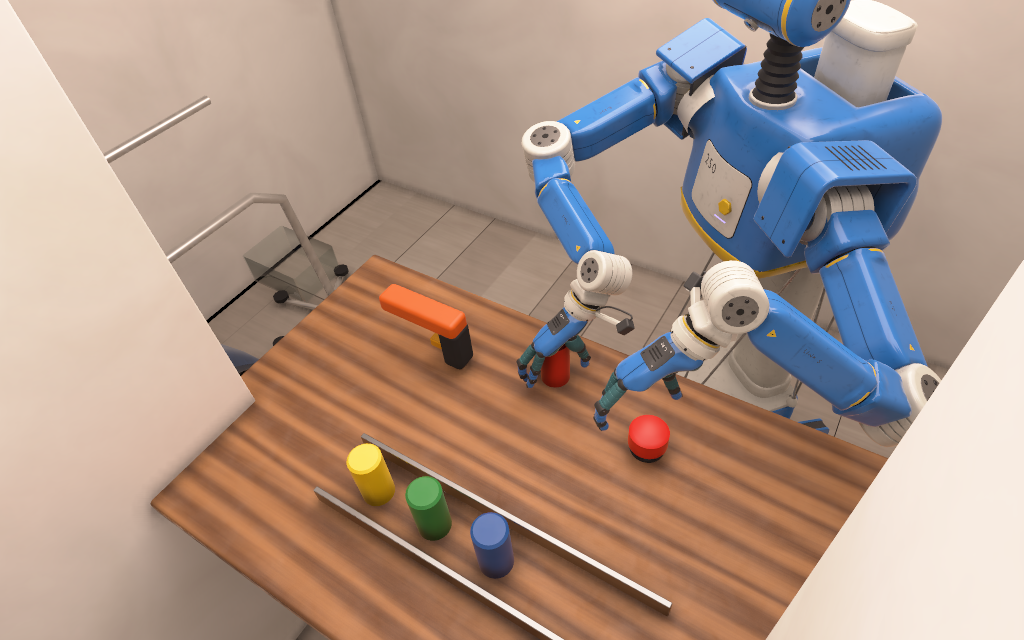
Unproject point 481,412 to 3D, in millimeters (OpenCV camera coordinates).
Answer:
(-57, 172, 1192)

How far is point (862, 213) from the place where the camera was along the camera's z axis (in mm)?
968

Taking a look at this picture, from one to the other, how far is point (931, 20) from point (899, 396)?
3.872 feet

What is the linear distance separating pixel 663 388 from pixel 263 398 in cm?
77.2

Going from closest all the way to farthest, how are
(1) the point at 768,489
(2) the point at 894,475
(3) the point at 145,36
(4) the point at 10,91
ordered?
(2) the point at 894,475
(4) the point at 10,91
(1) the point at 768,489
(3) the point at 145,36

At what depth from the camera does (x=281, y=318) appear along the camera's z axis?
8.250ft

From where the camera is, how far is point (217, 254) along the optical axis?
2476 mm

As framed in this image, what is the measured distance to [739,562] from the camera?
969mm

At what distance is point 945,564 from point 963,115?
1.82m

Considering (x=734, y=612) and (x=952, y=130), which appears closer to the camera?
(x=734, y=612)

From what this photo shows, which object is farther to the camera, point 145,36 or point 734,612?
point 145,36

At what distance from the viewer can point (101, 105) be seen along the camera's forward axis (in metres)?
1.93

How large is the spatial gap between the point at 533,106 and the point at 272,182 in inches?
43.23

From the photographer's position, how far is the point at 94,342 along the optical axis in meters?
0.93

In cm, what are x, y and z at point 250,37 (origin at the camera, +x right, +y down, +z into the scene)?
(-93.0, -100.5, 227.7)

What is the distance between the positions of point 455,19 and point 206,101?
93.4 cm

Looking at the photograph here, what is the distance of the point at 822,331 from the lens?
80.9 cm

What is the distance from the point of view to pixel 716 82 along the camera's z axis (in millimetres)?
1195

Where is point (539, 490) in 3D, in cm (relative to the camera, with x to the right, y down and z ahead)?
(4.6, 28.6, 107.5)

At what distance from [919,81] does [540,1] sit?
1.11m

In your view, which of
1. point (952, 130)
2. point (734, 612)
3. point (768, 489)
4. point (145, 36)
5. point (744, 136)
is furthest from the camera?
point (145, 36)

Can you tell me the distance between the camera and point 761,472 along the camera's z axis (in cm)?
106.7

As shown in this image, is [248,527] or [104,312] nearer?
[104,312]
